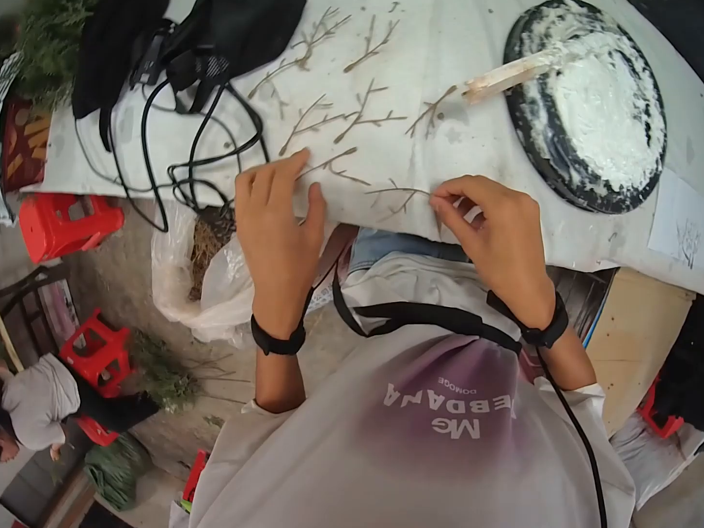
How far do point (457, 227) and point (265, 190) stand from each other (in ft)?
0.596

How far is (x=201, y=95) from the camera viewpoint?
0.937 ft

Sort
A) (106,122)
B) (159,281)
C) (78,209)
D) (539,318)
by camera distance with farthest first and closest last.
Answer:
(78,209), (159,281), (106,122), (539,318)

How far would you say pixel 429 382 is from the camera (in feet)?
0.903

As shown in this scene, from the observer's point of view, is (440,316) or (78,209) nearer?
(440,316)

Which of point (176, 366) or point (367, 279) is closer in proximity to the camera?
point (367, 279)

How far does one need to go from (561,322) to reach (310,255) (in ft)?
0.866

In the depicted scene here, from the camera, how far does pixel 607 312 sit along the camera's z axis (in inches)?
22.72

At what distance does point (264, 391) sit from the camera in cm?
33.9

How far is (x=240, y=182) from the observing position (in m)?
0.272

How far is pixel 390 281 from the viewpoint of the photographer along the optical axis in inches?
16.77

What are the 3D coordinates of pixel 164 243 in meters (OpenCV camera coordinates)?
(-0.471, -0.052, 0.643)

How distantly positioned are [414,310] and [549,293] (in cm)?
19.7

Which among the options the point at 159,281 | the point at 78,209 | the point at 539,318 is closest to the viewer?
the point at 539,318

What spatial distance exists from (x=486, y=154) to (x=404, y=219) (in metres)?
0.121

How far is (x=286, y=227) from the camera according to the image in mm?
257

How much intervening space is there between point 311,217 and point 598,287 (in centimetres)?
129.3

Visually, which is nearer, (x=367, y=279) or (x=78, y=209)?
(x=367, y=279)

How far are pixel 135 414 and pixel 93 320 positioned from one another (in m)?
0.749

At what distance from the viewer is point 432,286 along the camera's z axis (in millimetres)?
420

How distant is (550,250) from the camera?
0.318 meters

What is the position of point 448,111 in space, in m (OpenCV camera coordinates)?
(0.105, -0.165, 0.281)

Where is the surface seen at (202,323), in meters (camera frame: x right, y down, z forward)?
(-0.406, 0.164, 0.731)
